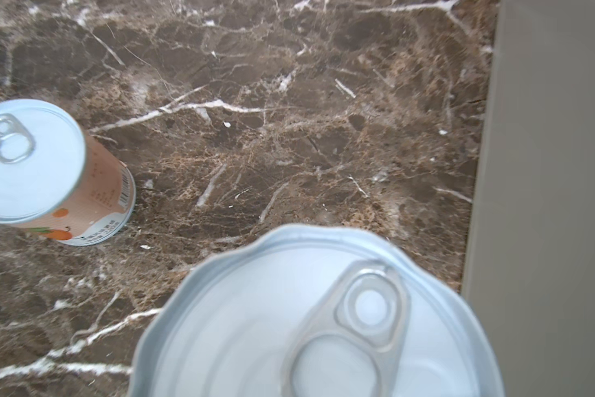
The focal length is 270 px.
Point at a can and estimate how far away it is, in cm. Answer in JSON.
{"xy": [29, 173], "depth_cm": 16.3}
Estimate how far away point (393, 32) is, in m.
0.29
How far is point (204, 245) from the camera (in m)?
0.22
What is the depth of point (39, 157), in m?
0.17
